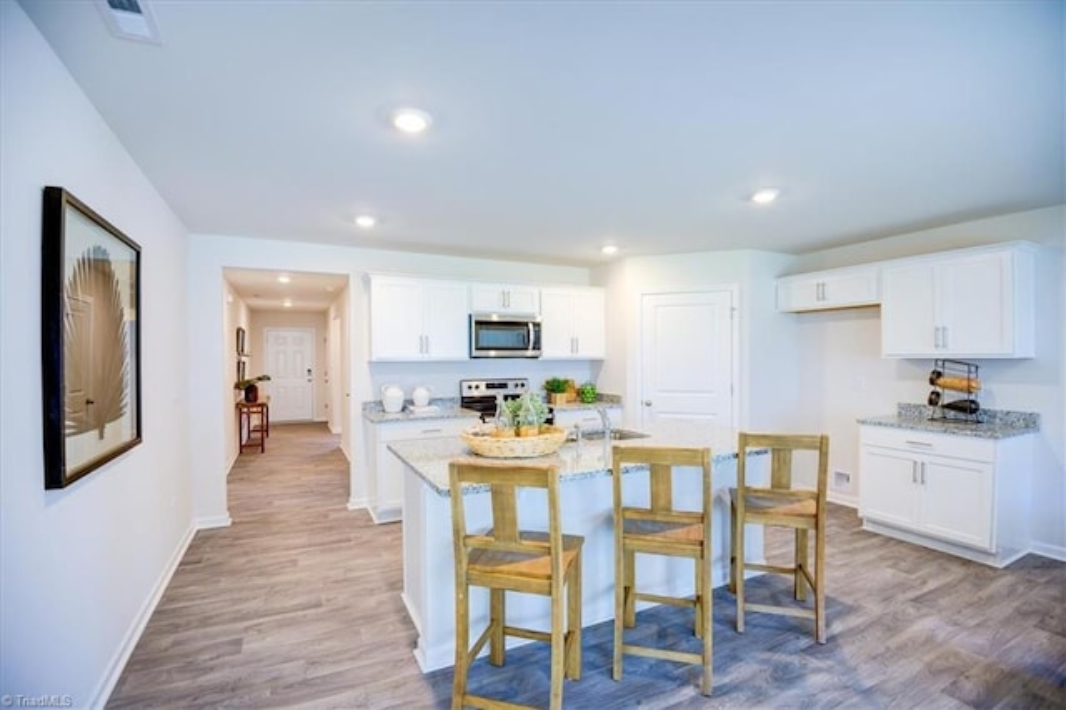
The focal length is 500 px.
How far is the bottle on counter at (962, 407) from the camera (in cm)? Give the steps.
Endpoints: (940, 406), (980, 406)
Real size ≈ 30.8 cm
Apparent size = 980 - 940 = 40 px
Depth = focal length * real size / apparent size = 500 * 30.8 / 40 = 385.0 cm
